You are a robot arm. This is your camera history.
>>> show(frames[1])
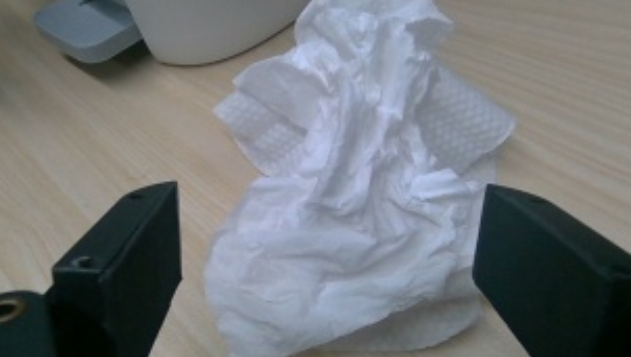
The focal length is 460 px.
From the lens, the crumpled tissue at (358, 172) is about fifteen centimetres away.
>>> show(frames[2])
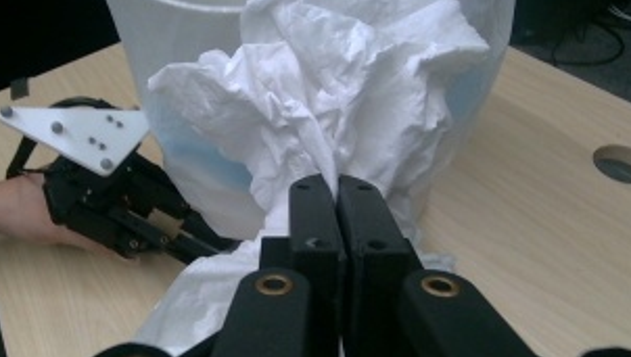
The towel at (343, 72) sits thirteen centimetres from the camera.
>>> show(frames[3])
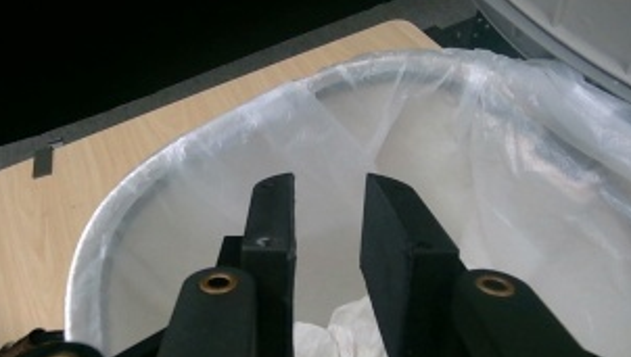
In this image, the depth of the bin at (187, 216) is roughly twenty centimetres.
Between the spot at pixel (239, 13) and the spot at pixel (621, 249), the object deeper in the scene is the spot at pixel (239, 13).
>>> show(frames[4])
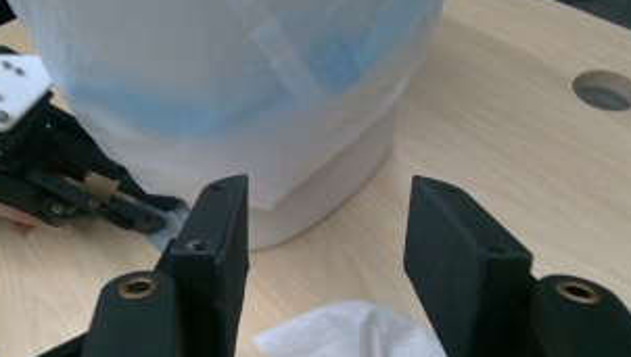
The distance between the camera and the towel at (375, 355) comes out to twenty-four centimetres.
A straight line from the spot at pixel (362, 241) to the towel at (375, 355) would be nine centimetres long.
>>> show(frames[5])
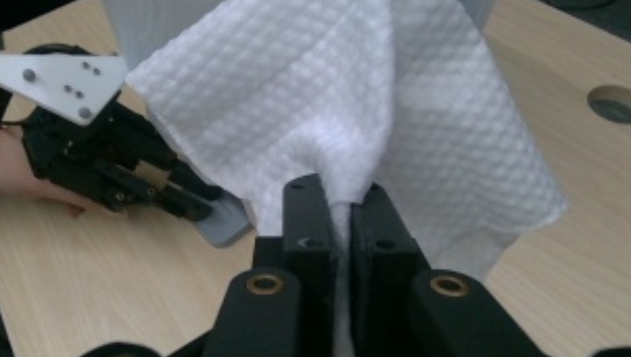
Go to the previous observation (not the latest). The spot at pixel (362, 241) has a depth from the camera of thirty-two centimetres.
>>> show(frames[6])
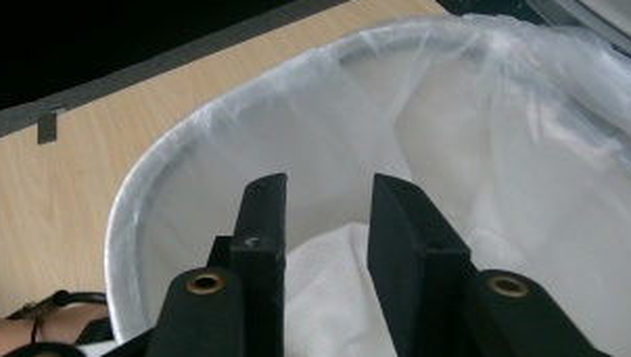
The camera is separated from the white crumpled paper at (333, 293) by twenty-five centimetres.
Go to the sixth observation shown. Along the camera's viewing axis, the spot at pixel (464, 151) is twenty-six centimetres out.
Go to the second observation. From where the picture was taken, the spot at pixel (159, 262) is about thirty-eight centimetres away.
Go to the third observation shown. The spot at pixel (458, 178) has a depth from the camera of twenty-four centimetres.
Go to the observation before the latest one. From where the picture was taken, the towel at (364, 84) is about ten centimetres away.
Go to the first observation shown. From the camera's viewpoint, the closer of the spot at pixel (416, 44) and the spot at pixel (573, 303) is the spot at pixel (573, 303).
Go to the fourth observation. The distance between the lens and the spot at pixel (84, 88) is nineteen centimetres.
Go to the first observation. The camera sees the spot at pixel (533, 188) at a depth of nineteen centimetres.
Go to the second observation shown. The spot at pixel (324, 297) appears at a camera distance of eight centimetres.
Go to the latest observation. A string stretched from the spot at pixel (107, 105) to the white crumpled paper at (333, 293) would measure forty-one centimetres.
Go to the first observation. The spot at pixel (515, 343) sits fifteen centimetres from the camera.
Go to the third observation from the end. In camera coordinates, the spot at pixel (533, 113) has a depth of thirty-eight centimetres.
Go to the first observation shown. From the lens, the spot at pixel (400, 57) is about fifteen centimetres away.
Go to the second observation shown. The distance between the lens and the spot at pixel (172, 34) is eighteen centimetres.
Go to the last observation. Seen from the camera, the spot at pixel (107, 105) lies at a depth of fifty-three centimetres.
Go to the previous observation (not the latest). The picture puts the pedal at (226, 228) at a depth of thirty-five centimetres.
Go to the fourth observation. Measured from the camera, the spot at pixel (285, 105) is nineteen centimetres away.
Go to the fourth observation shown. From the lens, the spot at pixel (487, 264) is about seven centimetres away.
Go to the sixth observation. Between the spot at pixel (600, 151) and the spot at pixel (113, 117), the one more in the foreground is the spot at pixel (600, 151).
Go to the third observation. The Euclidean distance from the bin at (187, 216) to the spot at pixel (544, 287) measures seventeen centimetres.
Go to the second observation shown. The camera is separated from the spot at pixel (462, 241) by thirty-eight centimetres.
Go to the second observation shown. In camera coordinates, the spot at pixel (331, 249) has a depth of eight centimetres.
